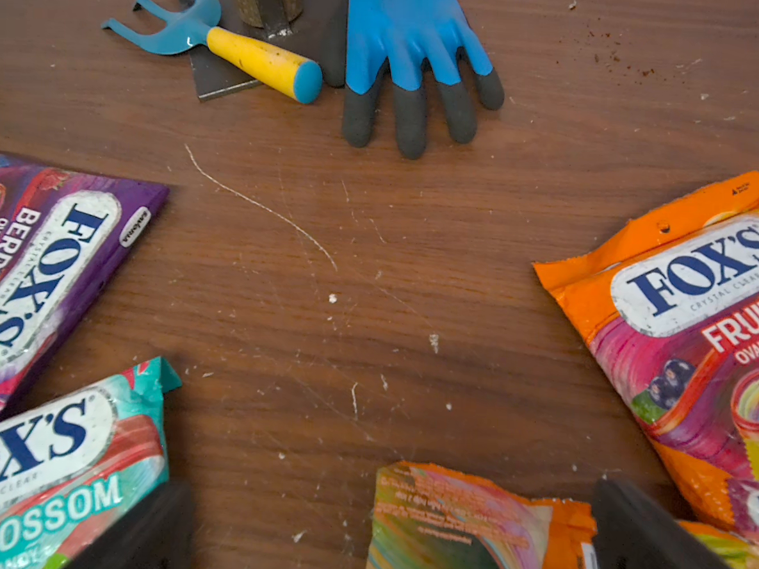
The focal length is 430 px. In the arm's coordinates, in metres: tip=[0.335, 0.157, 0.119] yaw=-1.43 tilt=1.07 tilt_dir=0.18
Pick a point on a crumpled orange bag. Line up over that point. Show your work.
Crumpled orange bag: at (458, 547)
Spot straight below the gripper: (390, 540)
Error right in the picture ≈ 0.026 m
Error up in the picture ≈ -0.003 m
Picture right, in the arm's axes = (cos(yaw), sin(yaw)) = (cos(-1.43), sin(-1.43)) = (0.140, -0.990)
Picture up, in the arm's axes = (-sin(yaw), cos(yaw)) = (0.990, 0.140)
Move = error right × picture right + error up × picture up = 0.026 × (0.140, -0.990) + (-0.003) × (0.990, 0.140) = (0.001, -0.026) m
Goal = tip + move = (0.335, 0.157) + (0.001, -0.026) = (0.336, 0.131) m
Distance to move = √(0.001² + (-0.026)²) = 0.026 m
Lined up before the move (within 0.02 m)? 0.026 ≥ 0.02, so no
